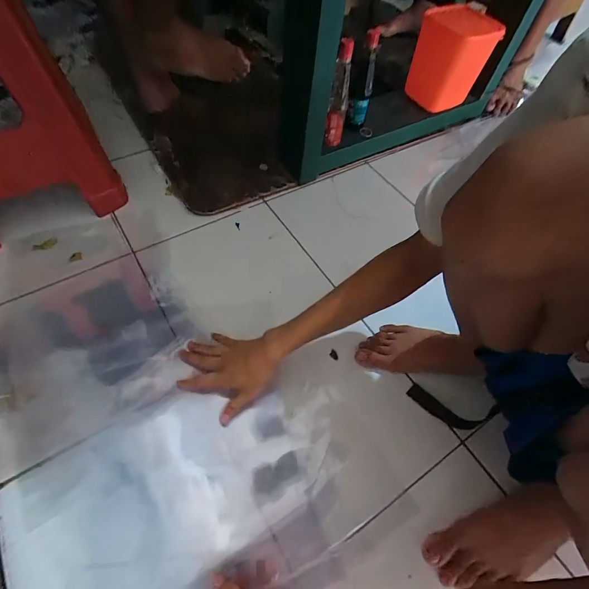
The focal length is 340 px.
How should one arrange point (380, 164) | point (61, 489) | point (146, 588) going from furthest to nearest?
point (380, 164), point (61, 489), point (146, 588)

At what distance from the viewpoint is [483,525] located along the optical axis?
446mm

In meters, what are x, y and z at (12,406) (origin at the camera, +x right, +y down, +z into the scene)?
(-0.420, 0.167, 0.509)

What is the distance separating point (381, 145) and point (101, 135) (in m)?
0.819

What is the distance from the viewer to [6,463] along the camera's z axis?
46.5cm

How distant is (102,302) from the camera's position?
0.613 meters

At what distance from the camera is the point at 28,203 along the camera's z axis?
63.5 cm

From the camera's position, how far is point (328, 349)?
0.587 meters

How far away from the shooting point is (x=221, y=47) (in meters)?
0.647

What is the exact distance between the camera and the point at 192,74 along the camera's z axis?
72.5 centimetres

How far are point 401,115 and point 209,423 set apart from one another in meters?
0.814

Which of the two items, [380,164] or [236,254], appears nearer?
[236,254]

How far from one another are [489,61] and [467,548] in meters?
0.971

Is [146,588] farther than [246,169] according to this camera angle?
No

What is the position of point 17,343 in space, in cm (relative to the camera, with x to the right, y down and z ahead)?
(-45.6, 8.1, 56.3)

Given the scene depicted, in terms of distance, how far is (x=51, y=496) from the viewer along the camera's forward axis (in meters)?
0.449

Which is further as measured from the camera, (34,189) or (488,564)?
(34,189)

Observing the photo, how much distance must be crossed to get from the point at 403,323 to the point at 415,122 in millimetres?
578

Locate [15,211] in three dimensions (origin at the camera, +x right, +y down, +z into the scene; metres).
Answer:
(-0.515, -0.154, 0.631)

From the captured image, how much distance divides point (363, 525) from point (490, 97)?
3.466ft

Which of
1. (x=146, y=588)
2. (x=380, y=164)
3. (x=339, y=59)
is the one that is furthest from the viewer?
(x=380, y=164)

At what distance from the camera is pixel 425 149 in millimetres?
907

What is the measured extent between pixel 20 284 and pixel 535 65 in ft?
5.300
